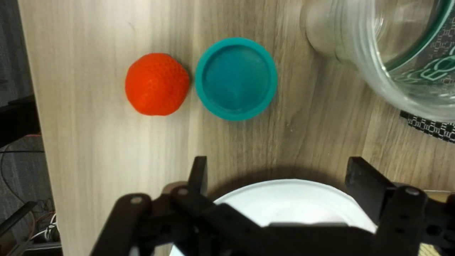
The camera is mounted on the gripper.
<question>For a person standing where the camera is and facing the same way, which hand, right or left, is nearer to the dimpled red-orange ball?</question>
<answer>left</answer>
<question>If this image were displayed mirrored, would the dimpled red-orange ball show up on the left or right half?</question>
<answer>right</answer>
